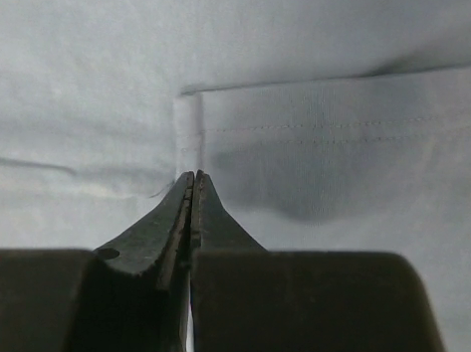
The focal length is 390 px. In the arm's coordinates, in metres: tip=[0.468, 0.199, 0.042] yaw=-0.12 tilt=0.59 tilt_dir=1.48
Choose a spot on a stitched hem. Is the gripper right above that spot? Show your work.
Stitched hem: at (192, 116)
Going straight down, the gripper lands at: (198, 165)
Offset right in the picture ≈ -0.002 m
Offset up in the picture ≈ 0.021 m
Picture right, in the arm's axes = (cos(yaw), sin(yaw)) = (cos(-0.12), sin(-0.12)) = (0.993, -0.120)
Picture up, in the arm's axes = (-sin(yaw), cos(yaw)) = (0.120, 0.993)
Move = offset right × picture right + offset up × picture up = -0.002 × (0.993, -0.120) + 0.021 × (0.120, 0.993) = (0.001, 0.021) m
New position = tip + move = (0.468, 0.199) + (0.001, 0.021) = (0.469, 0.220) m
Length of the move = √(0.001² + 0.021²) = 0.021 m
Lined up (within 0.02 m)? 0.021 ≥ 0.02, so no
